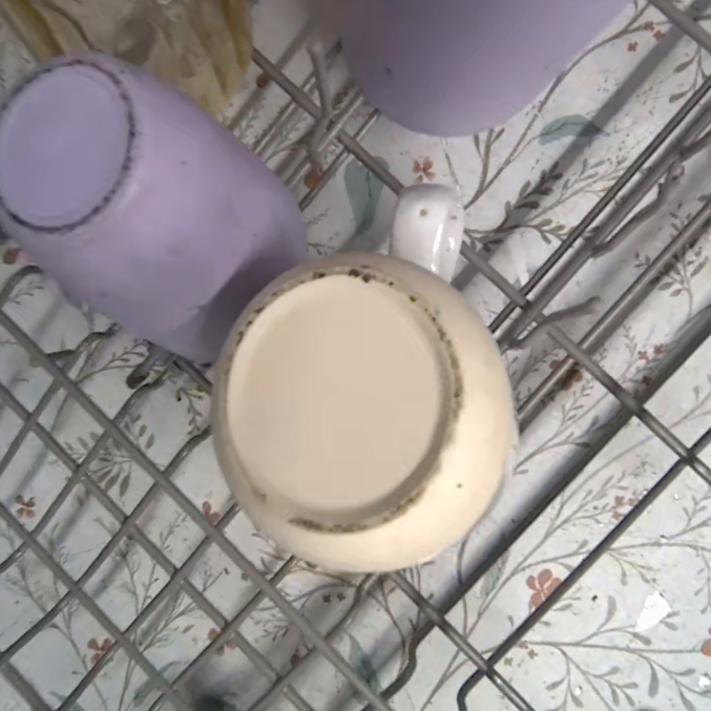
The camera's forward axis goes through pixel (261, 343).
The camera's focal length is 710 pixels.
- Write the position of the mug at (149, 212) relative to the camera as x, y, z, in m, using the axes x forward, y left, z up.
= (0.185, 0.030, 0.034)
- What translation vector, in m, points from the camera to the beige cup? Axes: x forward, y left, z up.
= (0.187, -0.027, -0.016)
